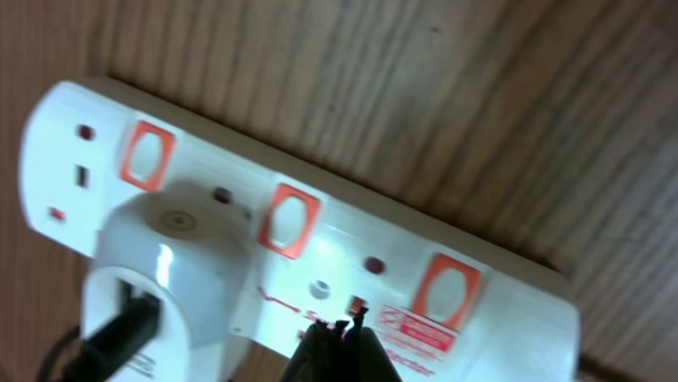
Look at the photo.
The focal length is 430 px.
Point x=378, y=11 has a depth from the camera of 12.8 centimetres.
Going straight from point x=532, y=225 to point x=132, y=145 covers 13.7 centimetres.
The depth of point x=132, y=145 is 14.5 centimetres.
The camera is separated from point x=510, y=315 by 12.7 centimetres.
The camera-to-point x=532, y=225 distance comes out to 13.9 centimetres.
